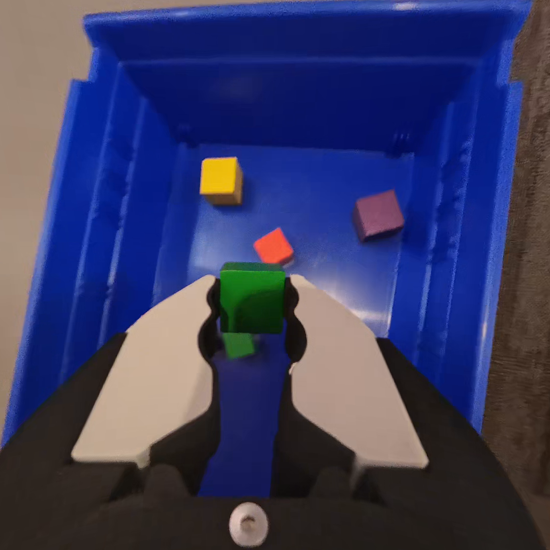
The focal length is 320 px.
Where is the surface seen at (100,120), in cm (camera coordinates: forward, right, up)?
(19.1, -10.4, 8.9)

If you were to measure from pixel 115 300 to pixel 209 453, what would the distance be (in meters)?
0.170

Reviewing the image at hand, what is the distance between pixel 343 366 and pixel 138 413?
0.051 meters

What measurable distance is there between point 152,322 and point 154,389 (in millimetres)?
27

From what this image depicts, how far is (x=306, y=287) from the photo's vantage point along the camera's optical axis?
0.119 m

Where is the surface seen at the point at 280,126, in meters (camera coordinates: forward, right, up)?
(0.239, 0.002, 0.103)

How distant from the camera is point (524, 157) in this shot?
0.975m

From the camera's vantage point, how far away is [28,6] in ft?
1.040

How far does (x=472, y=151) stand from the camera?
0.545 feet

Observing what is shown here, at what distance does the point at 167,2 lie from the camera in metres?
0.298

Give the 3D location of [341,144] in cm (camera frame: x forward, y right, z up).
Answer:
(25.0, 4.7, 9.3)

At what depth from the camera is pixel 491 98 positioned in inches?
6.24

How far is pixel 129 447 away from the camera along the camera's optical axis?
5.8 centimetres

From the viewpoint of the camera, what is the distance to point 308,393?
2.93 inches

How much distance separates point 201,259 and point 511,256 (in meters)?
0.978

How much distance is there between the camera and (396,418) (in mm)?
70
